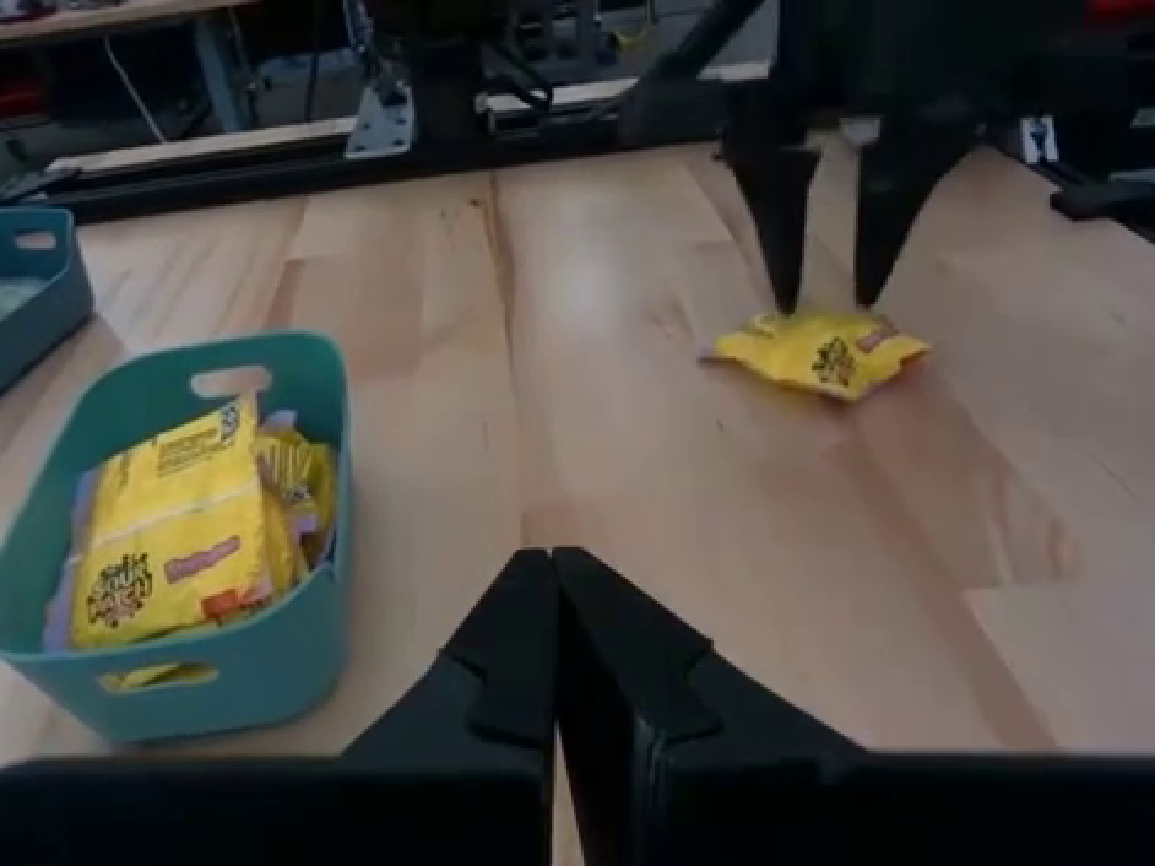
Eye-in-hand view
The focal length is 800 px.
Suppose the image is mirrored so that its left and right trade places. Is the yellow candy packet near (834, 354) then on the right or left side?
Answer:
left
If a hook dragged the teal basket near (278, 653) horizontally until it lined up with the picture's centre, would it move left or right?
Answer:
right
